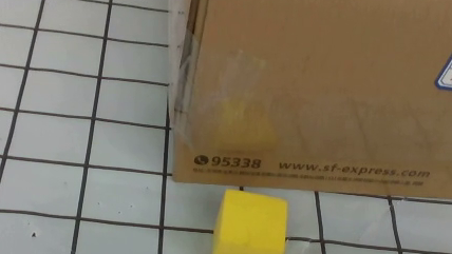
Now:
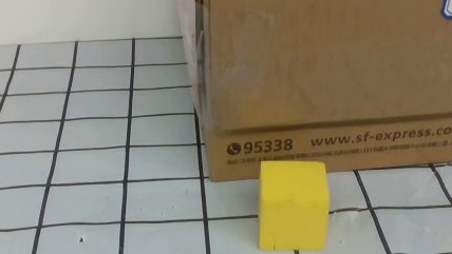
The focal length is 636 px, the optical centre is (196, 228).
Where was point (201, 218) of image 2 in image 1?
[157, 225]
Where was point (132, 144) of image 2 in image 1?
[98, 117]
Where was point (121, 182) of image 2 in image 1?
[82, 166]
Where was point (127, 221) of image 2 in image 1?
[82, 218]
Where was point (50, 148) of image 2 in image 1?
[10, 105]
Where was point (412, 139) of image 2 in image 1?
[377, 175]
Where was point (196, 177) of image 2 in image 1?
[159, 172]
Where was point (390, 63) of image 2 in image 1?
[372, 116]
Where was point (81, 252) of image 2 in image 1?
[32, 249]
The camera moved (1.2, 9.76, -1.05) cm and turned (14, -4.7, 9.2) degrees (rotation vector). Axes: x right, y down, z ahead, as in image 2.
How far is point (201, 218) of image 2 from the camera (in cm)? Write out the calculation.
Match in image 1: (157, 225)
Lens distortion: small
With the camera's turn undone = (157, 225) rotated by (-14, 4.7, -9.2) degrees = (222, 385)
Disparity in y = 385 - 218 = 167 px
Pixels from centre = 385 - 228 = 157 px
Depth = (focal length * move down - pixels from centre * move ahead) / disparity = (636 * 9.76 - 157 * (-1.05)) / 167 = (6207.36 - (-164.85)) / 167 = 6372.21 / 167 = 38.2 cm
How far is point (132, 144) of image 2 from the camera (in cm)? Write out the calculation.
Match in image 1: (98, 117)
Lens distortion: small
With the camera's turn undone = (98, 117) rotated by (-14, 4.7, -9.2) degrees = (148, 286)
Disparity in y = 286 - 144 = 142 px
Pixels from centre = 286 - 228 = 58 px
Depth = (focal length * move down - pixels from centre * move ahead) / disparity = (636 * 9.76 - 58 * (-1.05)) / 142 = (6207.36 - (-60.9)) / 142 = 6268.26 / 142 = 44.1 cm
